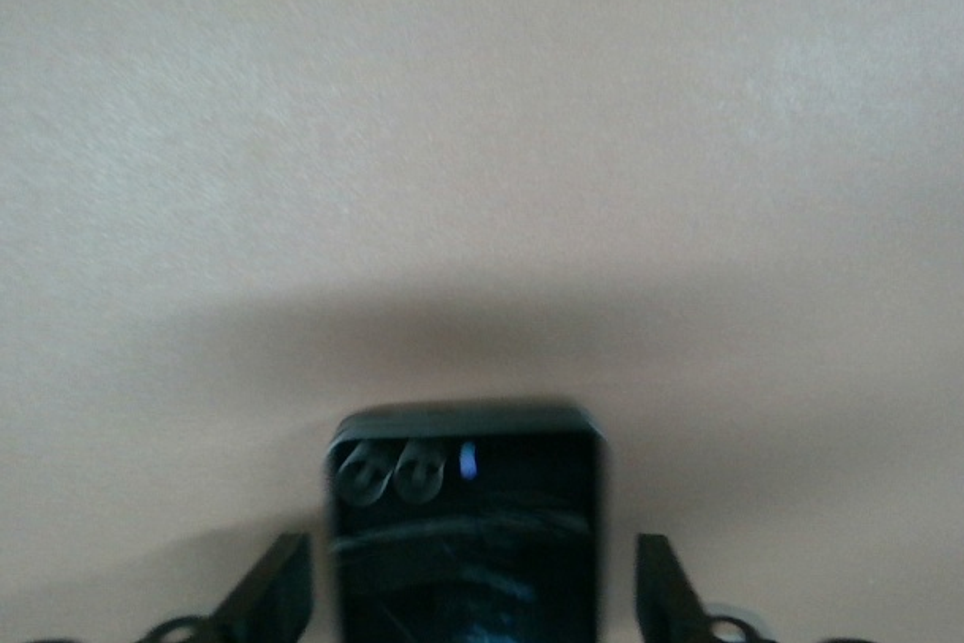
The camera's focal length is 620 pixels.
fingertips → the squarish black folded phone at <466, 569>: 0.3 in.
